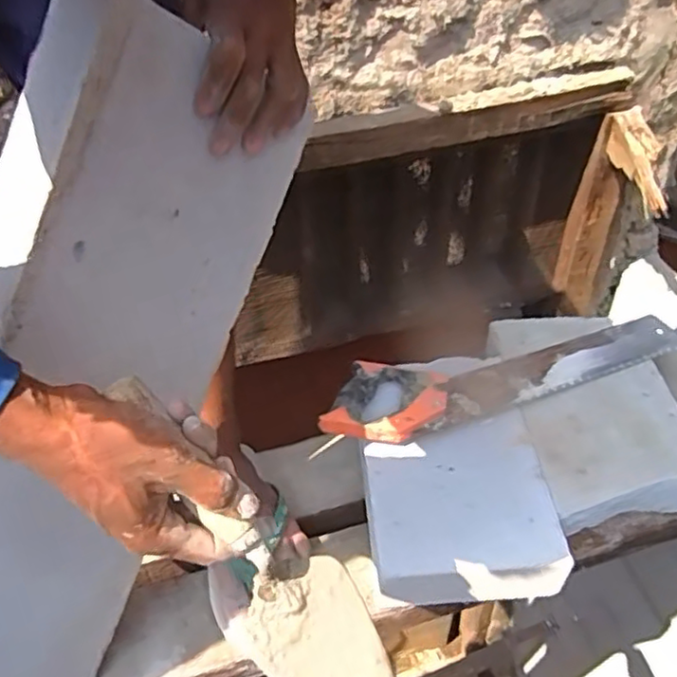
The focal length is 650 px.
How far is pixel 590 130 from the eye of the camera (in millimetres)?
1047

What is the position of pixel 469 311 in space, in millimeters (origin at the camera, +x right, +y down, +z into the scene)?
(256, -53, 1265)

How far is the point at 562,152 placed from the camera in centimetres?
109.3

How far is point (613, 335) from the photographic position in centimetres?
89.9

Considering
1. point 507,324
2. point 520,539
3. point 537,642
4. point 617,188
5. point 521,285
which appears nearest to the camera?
point 520,539

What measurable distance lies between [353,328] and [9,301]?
2.746 feet

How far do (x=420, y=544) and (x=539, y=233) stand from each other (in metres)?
0.729

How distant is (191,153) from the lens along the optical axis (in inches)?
18.62

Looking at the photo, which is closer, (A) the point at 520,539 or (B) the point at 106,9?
(B) the point at 106,9

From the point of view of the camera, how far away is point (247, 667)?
2.218ft

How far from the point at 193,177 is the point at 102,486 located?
240 mm

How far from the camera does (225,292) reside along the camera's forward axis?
0.549 meters

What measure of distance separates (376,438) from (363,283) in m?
0.486

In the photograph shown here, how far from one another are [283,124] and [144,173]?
0.377 ft

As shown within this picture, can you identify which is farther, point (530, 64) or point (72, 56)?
point (530, 64)

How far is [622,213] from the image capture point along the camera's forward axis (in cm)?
124.1

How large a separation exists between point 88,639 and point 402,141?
745mm

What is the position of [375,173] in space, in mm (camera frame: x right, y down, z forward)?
(63, -284, 1112)

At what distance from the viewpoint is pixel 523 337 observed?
91.2 centimetres

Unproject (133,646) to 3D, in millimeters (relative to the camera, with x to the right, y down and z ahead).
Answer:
(-213, 319, 675)

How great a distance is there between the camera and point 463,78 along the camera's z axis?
965 millimetres

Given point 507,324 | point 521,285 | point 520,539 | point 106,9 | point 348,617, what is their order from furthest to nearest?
point 521,285 → point 507,324 → point 520,539 → point 348,617 → point 106,9

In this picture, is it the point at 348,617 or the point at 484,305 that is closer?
the point at 348,617
